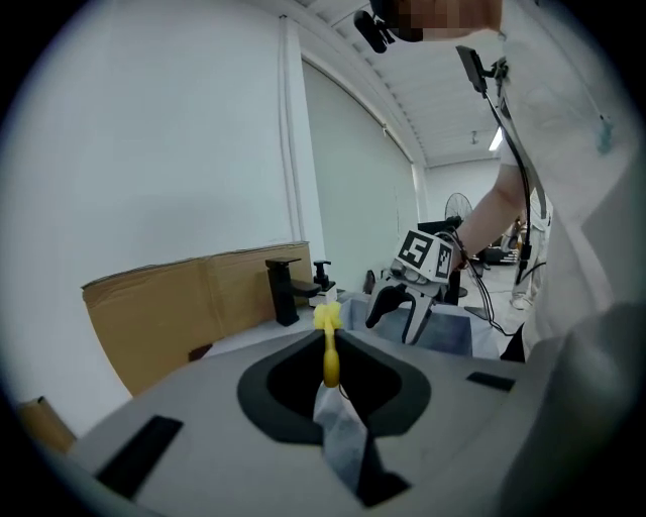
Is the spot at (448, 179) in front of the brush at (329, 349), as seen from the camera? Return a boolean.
false
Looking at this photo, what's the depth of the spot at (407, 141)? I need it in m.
Roughly 2.46 meters.
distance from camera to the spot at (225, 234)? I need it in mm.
It's about 355 millimeters away.
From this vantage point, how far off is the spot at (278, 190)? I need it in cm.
It's about 47 centimeters away.
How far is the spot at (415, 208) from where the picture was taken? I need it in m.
Estimated at 3.15 meters.
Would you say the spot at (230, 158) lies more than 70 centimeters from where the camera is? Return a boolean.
false
